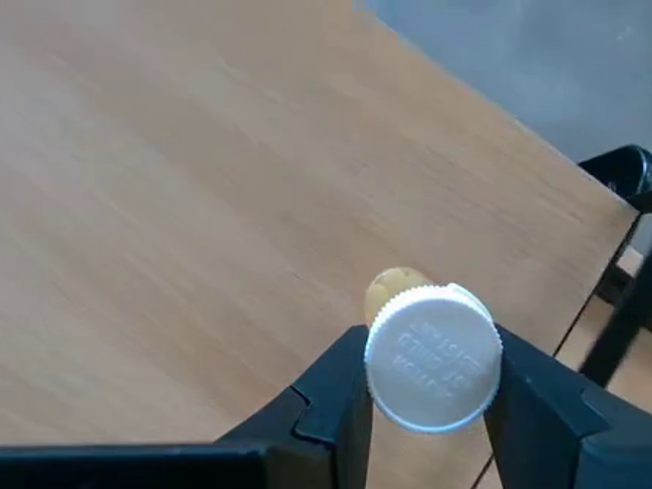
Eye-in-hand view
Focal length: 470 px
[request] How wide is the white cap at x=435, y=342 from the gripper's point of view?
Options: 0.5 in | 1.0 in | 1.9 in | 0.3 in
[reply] 1.0 in
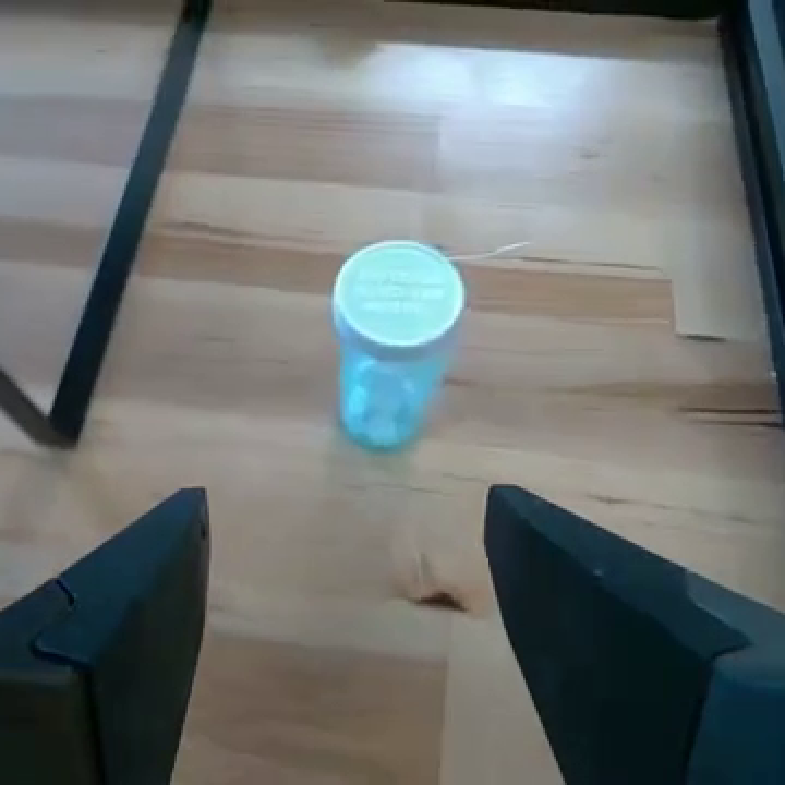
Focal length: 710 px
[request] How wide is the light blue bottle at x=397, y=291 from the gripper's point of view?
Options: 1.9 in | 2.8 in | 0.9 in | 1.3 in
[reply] 0.9 in
